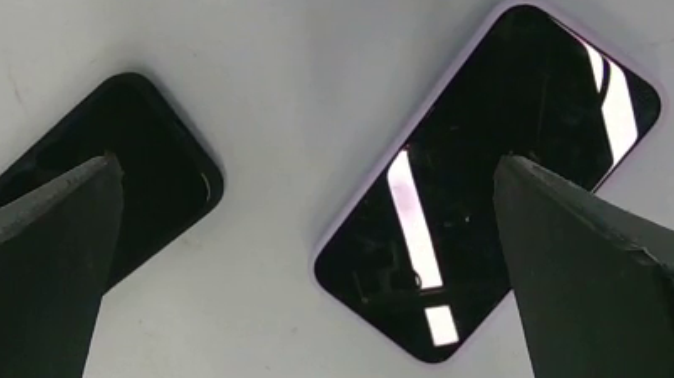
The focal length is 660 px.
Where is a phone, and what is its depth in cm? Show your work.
Location: (410, 256)
Edges: (373, 327), (594, 41)
Size in the image = sqrt((594 - 373)**2 + (327 - 41)**2) = 361 px
Actual size ~ 15.0 cm
Distance = focal length * actual size / size in the image = 660 * 15.0 / 361 = 27.4 cm
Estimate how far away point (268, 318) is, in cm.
30.8
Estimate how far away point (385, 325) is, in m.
0.285
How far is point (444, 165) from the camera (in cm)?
26.9
